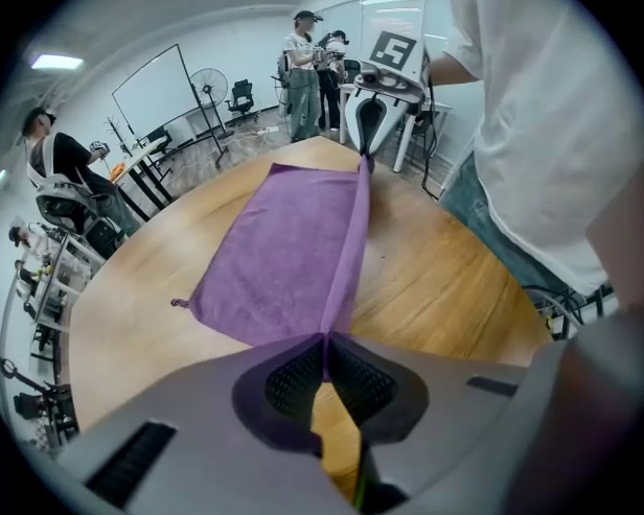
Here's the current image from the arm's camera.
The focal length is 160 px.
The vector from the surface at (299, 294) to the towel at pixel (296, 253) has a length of five centimetres.
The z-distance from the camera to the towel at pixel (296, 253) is nineteen centimetres.
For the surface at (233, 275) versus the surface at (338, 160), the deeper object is the surface at (338, 160).
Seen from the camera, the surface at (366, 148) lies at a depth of twenty-one centimetres.
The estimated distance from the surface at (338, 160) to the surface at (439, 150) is two hundred fifty centimetres.
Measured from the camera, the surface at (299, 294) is sixteen centimetres away.
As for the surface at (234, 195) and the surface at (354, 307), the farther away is the surface at (234, 195).
